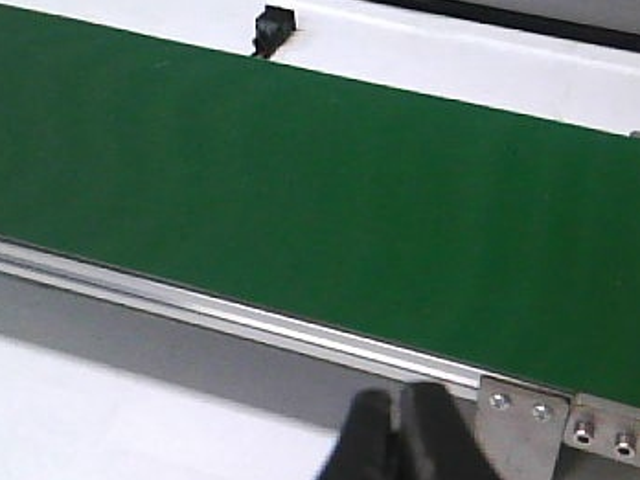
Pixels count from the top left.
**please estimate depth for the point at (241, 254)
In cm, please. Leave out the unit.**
36.9

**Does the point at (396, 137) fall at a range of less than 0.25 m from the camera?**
nope

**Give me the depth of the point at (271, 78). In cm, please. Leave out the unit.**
44.8

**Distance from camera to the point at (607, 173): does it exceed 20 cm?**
yep

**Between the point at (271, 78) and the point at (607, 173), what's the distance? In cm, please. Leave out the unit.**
16.9

